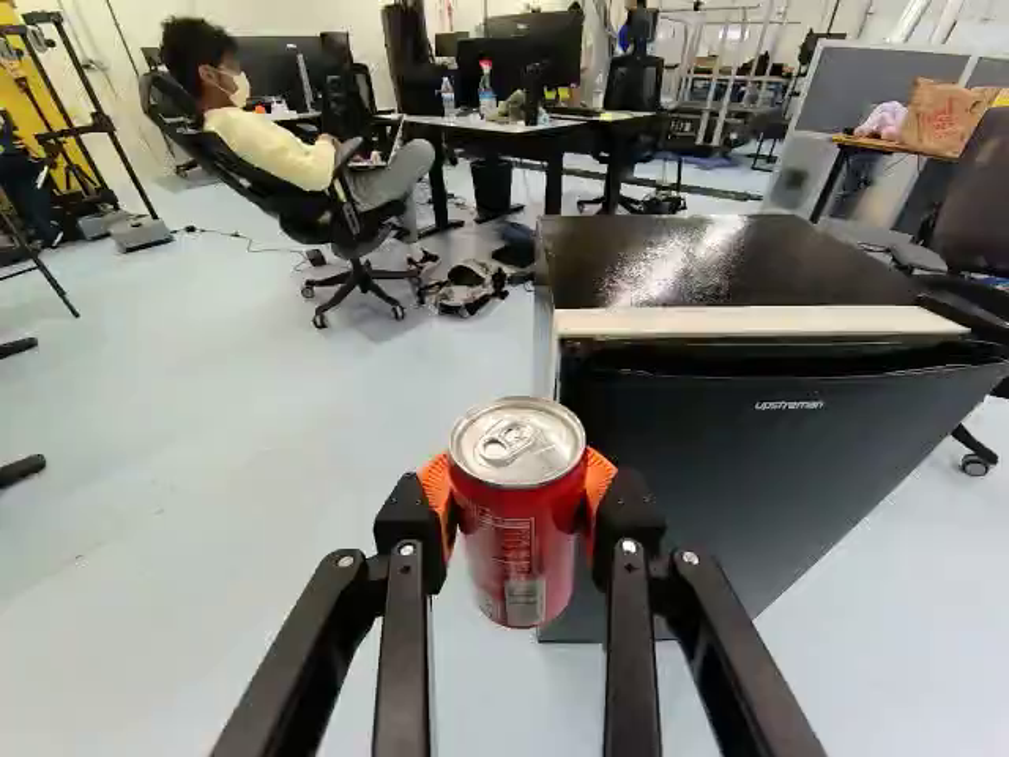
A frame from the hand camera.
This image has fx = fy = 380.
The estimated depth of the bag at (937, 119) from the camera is 76.7 inches.
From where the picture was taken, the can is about 5.7 inches away.
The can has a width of 1.8 inches.
